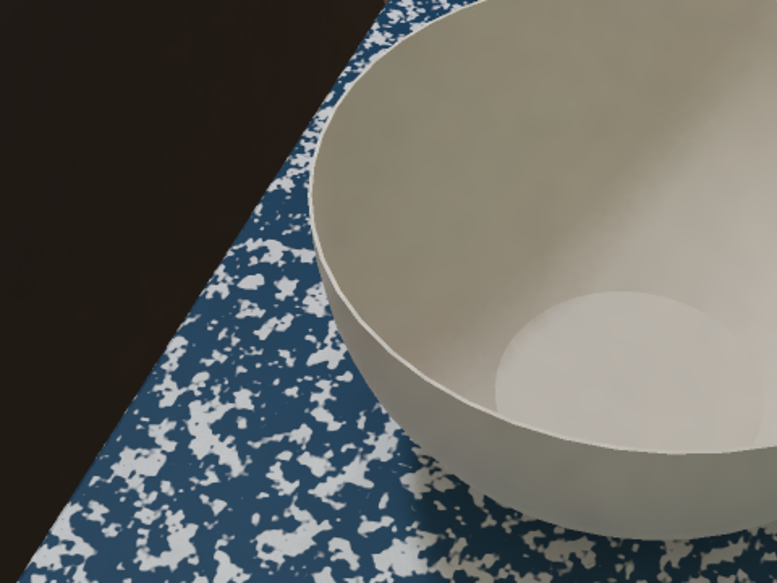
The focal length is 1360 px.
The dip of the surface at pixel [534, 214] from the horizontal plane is 47°.
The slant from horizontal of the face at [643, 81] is 75°.
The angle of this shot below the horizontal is 47°.
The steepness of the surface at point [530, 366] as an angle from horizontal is 0°.
